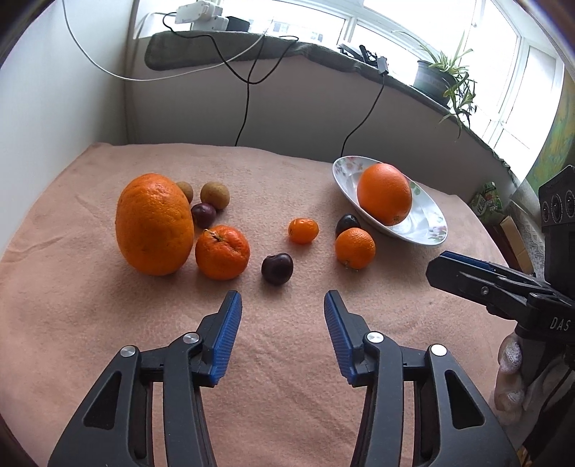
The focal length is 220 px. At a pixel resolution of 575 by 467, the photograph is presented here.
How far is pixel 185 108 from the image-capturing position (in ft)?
1.166

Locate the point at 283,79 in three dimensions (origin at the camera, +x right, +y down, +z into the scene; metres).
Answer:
(0.000, -0.304, 0.342)

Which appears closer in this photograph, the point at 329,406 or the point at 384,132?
the point at 329,406

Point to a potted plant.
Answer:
(442, 79)

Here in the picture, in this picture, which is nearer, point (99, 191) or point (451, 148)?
point (99, 191)

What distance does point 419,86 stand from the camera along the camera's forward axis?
0.434m

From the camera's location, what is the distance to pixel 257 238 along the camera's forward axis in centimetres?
19.6

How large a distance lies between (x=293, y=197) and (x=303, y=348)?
0.548 feet

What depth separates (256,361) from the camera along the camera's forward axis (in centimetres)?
12.3

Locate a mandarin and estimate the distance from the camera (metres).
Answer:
(222,252), 0.146 metres

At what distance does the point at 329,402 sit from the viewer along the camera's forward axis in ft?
0.362

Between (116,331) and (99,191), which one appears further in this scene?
(99,191)

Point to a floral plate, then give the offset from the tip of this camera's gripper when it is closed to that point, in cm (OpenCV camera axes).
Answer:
[428,230], offset (18.9, -4.6, 11.3)

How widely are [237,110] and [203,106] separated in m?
0.071

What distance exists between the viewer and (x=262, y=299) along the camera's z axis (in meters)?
0.157

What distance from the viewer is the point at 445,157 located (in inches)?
20.30

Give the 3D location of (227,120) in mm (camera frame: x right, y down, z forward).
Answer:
(-113, -239, 389)

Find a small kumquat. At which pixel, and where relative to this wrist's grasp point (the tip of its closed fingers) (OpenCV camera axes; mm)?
[303,231], offset (18, -42, 63)

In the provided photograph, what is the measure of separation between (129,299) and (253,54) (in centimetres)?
42.0

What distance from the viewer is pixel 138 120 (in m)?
0.350

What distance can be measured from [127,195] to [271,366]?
0.139 m
